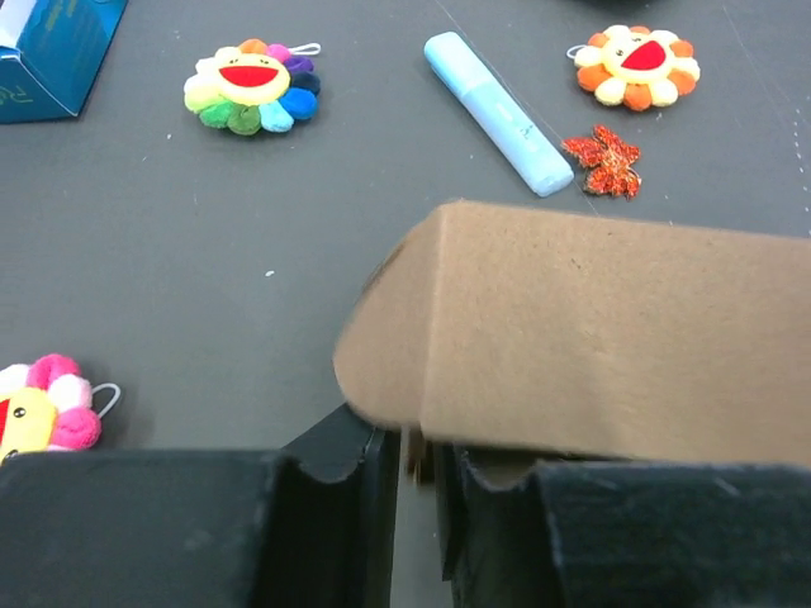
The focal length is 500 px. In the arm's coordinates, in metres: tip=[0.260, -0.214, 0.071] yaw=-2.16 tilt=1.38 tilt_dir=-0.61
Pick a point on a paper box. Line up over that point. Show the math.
Paper box: pixel (610, 329)
Going straight down, the gripper lands at: (415, 368)
Error right in the image ≈ 0.031 m
Error up in the image ≈ -0.018 m (as if seen from straight overhead; perspective puts the point's pixel above the landing spot)
Image right, in the arm's axes = (cos(yaw), sin(yaw)) = (cos(-2.16), sin(-2.16)) = (-0.556, -0.831)
Image up, in the arm's axes = (-sin(yaw), cos(yaw)) = (0.831, -0.556)
Move = error right × image right + error up × image up = 0.031 × (-0.556, -0.831) + (-0.018) × (0.831, -0.556) = (-0.032, -0.016) m
Target = tip + move = (0.260, -0.214) + (-0.032, -0.016) = (0.228, -0.230) m
Distance to move = √((-0.032)² + (-0.016)²) = 0.036 m
Already lined up (within 0.02 m)? 0.036 ≥ 0.02, so no
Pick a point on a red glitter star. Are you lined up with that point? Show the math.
Red glitter star: pixel (603, 160)
Going straight down, the gripper lands at: (415, 368)
Error right in the image ≈ 0.102 m
Error up in the image ≈ 0.135 m
Image right, in the arm's axes = (cos(yaw), sin(yaw)) = (cos(-2.16), sin(-2.16)) = (-0.556, -0.831)
Image up, in the arm's axes = (-sin(yaw), cos(yaw)) = (0.831, -0.556)
Move = error right × image right + error up × image up = 0.102 × (-0.556, -0.831) + 0.135 × (0.831, -0.556) = (0.055, -0.160) m
Target = tip + move = (0.260, -0.214) + (0.055, -0.160) = (0.315, -0.374) m
Distance to move = √(0.055² + (-0.160)²) = 0.169 m
Lined up (within 0.02 m)? 0.169 ≥ 0.02, so no
